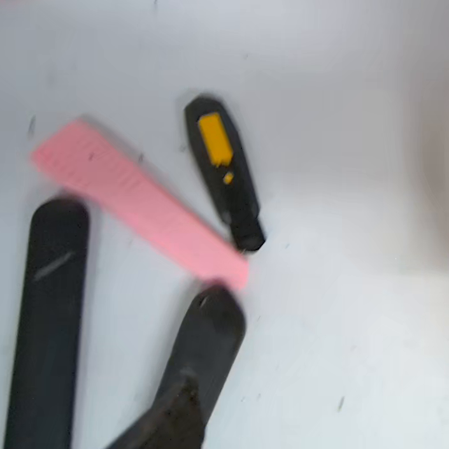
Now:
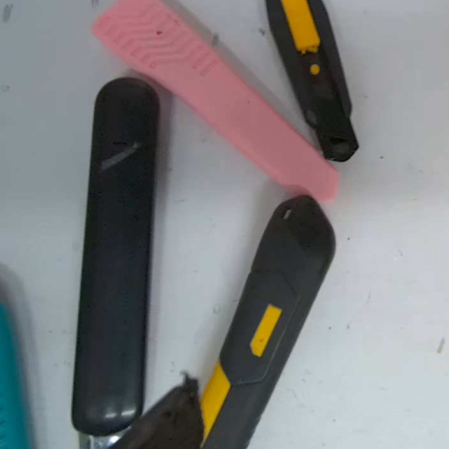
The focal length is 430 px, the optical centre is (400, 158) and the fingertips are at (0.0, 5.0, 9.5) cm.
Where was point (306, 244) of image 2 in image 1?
[219, 327]
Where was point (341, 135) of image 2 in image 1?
[250, 231]
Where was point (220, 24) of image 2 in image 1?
[145, 145]
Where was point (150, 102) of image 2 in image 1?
[82, 216]
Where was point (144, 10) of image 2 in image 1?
[79, 138]
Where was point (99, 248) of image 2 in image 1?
[29, 348]
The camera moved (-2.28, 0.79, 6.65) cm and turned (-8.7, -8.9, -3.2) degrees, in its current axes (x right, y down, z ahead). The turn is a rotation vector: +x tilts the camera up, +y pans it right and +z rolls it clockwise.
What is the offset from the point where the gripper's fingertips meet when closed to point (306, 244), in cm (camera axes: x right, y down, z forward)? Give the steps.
Match in image 1: (219, 327)
Lens distortion: small, but non-square pixels can throw off triangulation
Estimated depth: about 20.5 cm
Right of the camera: about -4.5 cm
Down from the camera: about 3.9 cm
From the fingertips = (right, down, depth) - fingertips = (-4.5, 3.9, 20.5) - (0.0, 5.0, 9.5) = (-4.5, -1.1, 11.0) cm
Between the fingers? no
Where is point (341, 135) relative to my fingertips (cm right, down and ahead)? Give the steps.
Match in image 1: (250, 231)
Lens distortion: small, but non-square pixels can throw off triangulation
Estimated depth: about 23.3 cm
Right of the camera = (x - centre x) * depth / focal length = (341 - 400) * 23.3 / 430 = -3.2 cm
Down from the camera = (y - centre y) * depth / focal length = (135 - 158) * 23.3 / 430 = -1.2 cm
From the fingertips = (right, down, depth) - fingertips = (-3.2, -1.2, 23.3) - (0.0, 5.0, 9.5) = (-3.2, -6.2, 13.8) cm
Between the fingers? no
